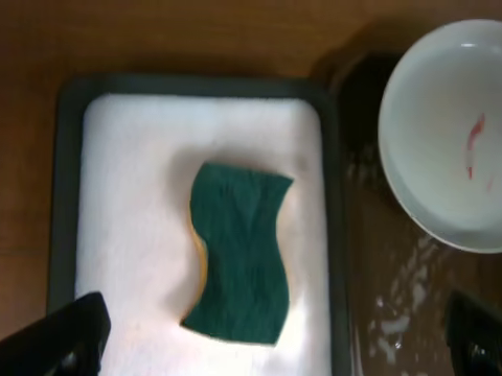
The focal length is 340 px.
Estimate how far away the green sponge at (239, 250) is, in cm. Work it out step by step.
Actual size ≈ 11.5 cm
Opposite edges: (233, 341), (245, 168)
Size in pixels = √((245 − 233)² + (341 − 168)²) = 173 px
Distance from the camera = focal length × actual size ÷ size in pixels = 340 × 11.5 ÷ 173 = 22.6 cm
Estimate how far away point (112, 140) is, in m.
0.243
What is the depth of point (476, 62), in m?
0.289
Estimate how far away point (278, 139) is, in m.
0.263
